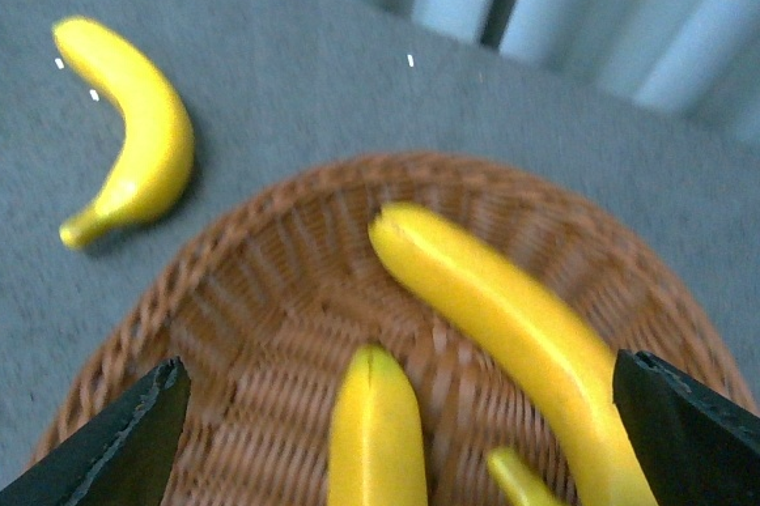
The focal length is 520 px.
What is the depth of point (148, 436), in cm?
8.3
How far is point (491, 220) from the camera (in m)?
0.272
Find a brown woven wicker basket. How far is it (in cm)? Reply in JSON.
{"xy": [267, 302], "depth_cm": 26.4}
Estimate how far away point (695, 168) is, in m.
0.379
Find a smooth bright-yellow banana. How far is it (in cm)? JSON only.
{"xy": [377, 498], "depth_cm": 19.4}
